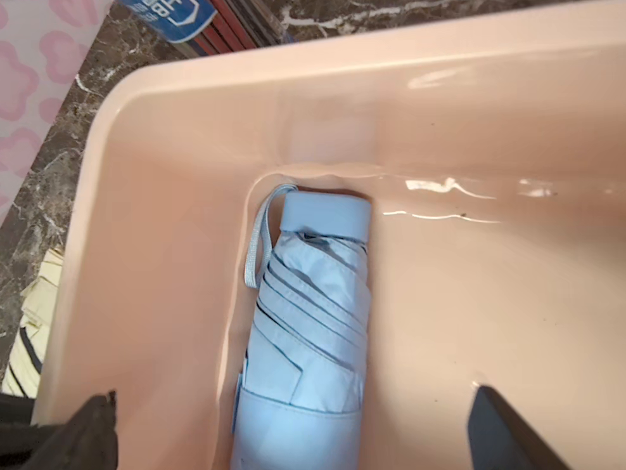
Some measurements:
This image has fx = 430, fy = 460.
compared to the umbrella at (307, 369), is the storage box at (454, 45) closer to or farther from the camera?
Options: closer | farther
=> closer
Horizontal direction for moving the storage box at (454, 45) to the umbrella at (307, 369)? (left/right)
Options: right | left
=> left
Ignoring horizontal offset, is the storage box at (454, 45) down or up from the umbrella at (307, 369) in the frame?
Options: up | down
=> up
